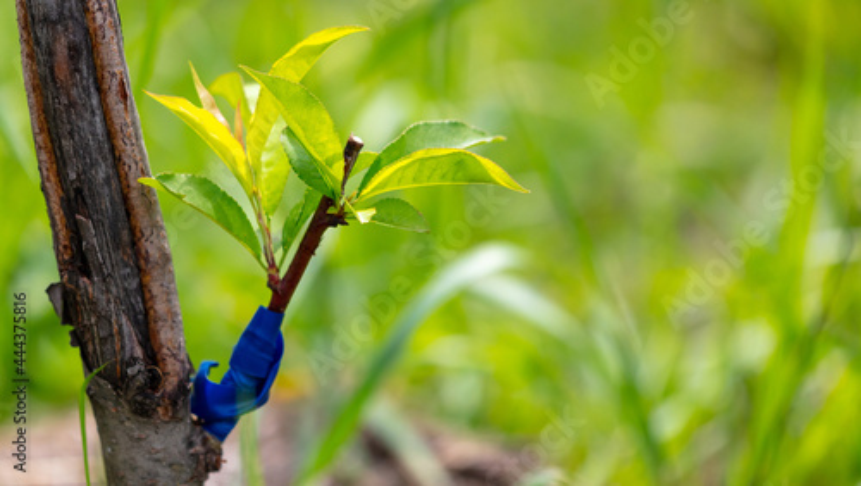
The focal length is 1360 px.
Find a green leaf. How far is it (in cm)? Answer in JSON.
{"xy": [438, 171], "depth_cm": 37.7}
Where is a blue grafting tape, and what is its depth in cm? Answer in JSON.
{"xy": [240, 376], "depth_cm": 40.8}
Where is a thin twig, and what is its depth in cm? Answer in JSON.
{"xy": [312, 236], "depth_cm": 38.0}
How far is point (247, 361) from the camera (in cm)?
40.4
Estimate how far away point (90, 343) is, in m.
0.401
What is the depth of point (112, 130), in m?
0.388
